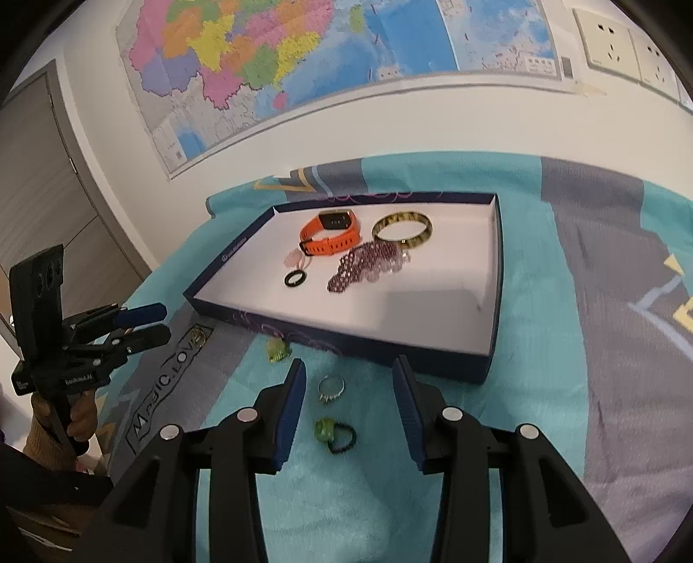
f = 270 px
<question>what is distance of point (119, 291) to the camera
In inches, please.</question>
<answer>39.9 in</answer>
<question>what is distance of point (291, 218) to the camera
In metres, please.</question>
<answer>0.352 m</answer>
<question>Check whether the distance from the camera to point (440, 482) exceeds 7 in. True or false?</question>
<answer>false</answer>
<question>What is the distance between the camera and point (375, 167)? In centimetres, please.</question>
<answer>34.7 cm</answer>
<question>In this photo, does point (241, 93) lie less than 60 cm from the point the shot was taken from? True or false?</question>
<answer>true</answer>
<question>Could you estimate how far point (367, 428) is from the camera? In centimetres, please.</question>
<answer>14.0 cm</answer>
